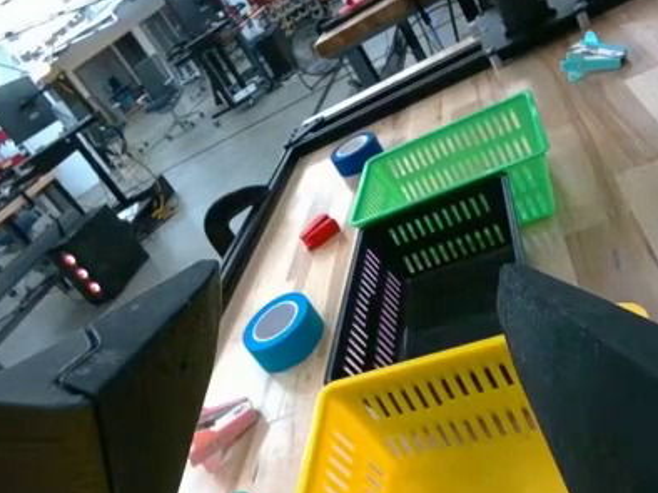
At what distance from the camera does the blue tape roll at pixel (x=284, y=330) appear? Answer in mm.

Close to 409 millimeters.

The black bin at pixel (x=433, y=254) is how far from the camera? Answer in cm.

Estimated at 40.1 centimeters.

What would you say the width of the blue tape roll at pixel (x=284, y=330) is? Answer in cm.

Around 5.8 centimeters, I'd say.

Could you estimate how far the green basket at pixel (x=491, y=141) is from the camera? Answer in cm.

About 45.9 centimeters.

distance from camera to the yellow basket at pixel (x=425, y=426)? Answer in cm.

Its depth is about 27.0 centimeters.

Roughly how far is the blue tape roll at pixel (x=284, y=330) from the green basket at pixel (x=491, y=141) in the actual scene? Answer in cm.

Just about 23.3 centimeters.

